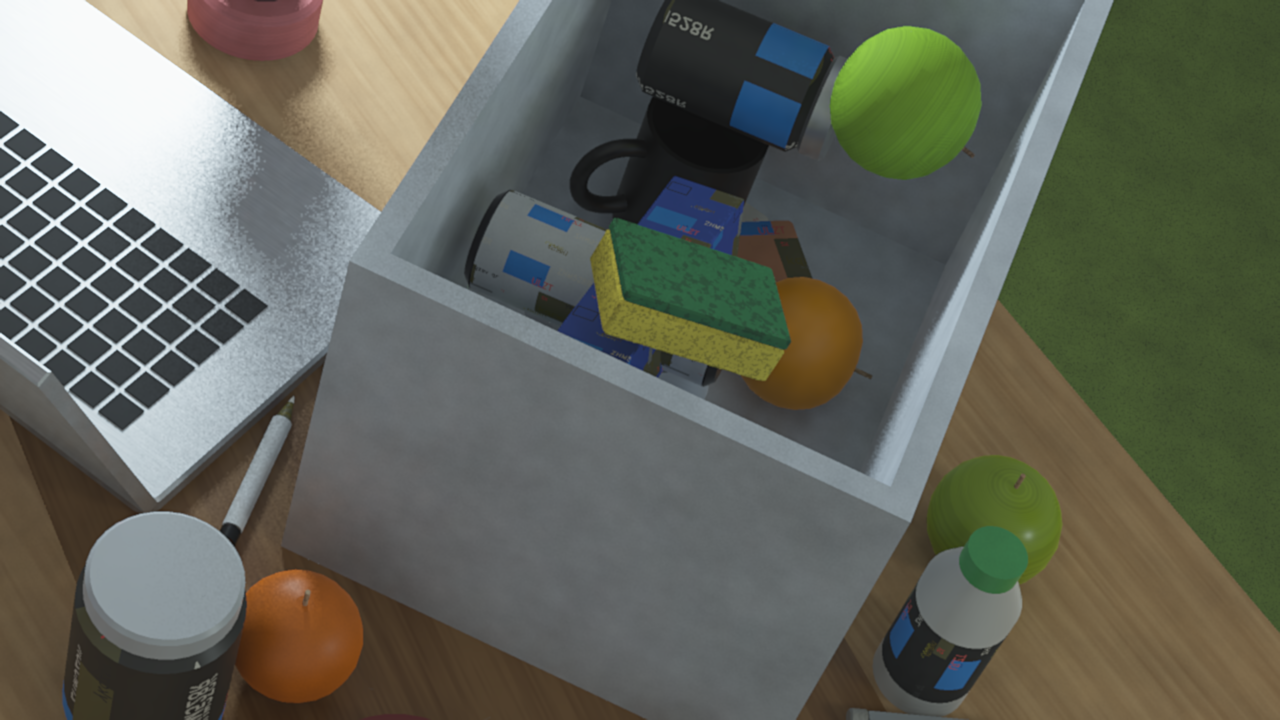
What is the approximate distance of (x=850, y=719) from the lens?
1232 millimetres

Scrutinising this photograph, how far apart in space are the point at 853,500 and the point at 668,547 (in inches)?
4.13

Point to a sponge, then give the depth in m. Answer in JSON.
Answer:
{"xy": [689, 300], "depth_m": 1.137}

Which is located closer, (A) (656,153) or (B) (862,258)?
(A) (656,153)

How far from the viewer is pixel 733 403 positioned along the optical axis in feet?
4.406

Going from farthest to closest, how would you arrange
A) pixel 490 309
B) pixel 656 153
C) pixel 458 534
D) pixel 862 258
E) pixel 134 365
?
1. pixel 862 258
2. pixel 656 153
3. pixel 134 365
4. pixel 458 534
5. pixel 490 309

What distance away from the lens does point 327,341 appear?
1290mm

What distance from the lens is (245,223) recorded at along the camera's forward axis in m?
1.325

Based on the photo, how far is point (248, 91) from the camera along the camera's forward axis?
140.1cm

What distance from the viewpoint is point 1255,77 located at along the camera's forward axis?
8.566ft

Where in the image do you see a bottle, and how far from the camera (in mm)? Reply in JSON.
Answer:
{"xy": [952, 624], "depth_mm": 1192}

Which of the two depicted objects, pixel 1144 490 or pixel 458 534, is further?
pixel 1144 490

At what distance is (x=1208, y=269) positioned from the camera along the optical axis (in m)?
2.416

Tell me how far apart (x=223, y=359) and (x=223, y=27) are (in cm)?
22.6

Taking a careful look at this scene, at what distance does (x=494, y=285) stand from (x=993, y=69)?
0.308 metres

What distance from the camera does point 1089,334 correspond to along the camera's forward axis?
2.324 m

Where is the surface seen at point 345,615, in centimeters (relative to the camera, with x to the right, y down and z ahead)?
(-13.5, 11.7, 114.6)

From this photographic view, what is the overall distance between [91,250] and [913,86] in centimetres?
42.9

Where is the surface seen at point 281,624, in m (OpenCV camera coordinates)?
(-0.162, 0.120, 1.131)
